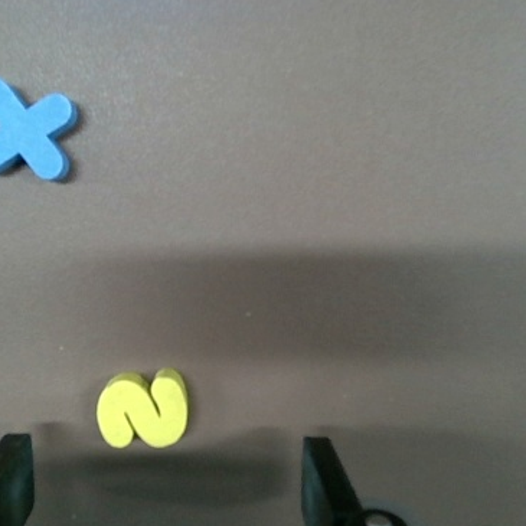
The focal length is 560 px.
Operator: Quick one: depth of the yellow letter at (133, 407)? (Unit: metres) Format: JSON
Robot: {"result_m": 0.152}
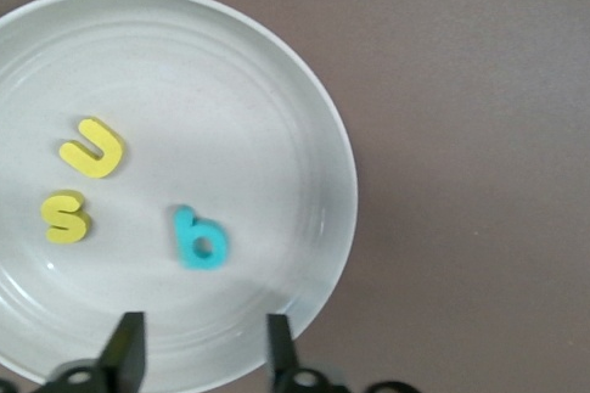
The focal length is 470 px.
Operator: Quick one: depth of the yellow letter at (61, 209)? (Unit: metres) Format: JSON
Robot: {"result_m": 0.222}
